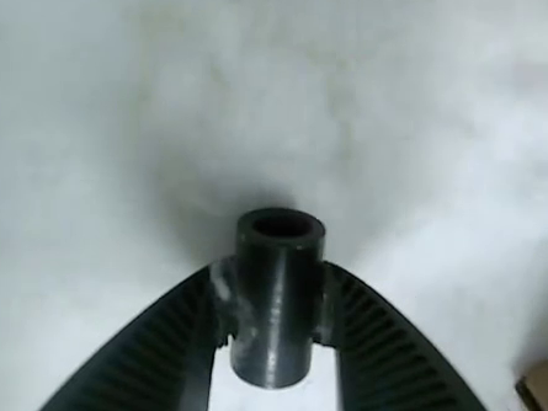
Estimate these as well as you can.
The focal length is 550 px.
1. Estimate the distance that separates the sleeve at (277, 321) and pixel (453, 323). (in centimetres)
6.1 centimetres
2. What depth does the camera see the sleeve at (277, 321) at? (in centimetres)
11.9 centimetres
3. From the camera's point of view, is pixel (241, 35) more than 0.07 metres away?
Yes
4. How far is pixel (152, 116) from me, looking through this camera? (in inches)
5.0 inches
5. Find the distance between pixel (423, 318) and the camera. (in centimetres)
15.3 centimetres
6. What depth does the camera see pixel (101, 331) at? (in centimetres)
15.3 centimetres
